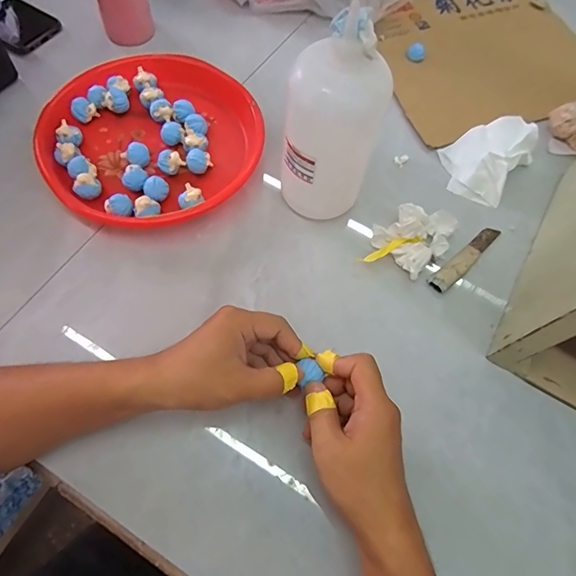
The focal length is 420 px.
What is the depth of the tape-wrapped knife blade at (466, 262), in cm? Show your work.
Edge pixels: (433, 288), (498, 230)
Real span ≈ 9.8 cm
Span in the image = √((498 − 433)² + (288 − 230)²) = 87 px
Distance from the camera = focal length × real span / span in the image = 420 × 9.8 / 87 = 47.3 cm
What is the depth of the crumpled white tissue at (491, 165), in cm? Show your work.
Edge pixels: (437, 150), (533, 150)
Real span ≈ 12.3 cm
Span in the image = 533 − 437 = 96 px
Distance from the camera = focal length × real span / span in the image = 420 × 12.3 / 96 = 53.8 cm
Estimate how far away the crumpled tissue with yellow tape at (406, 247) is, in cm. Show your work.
Edge pixels: (373, 225), (445, 252)
Real span ≈ 8.6 cm
Span in the image = √((445 − 373)² + (252 − 225)²) = 77 px
Distance from the camera = focal length × real span / span in the image = 420 × 8.6 / 77 = 46.9 cm
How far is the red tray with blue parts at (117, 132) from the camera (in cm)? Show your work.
Edge pixels: (32, 141), (264, 141)
Real span ≈ 28.0 cm
Span in the image = 264 − 32 = 232 px
Distance from the camera = focal length × real span / span in the image = 420 × 28.0 / 232 = 50.7 cm
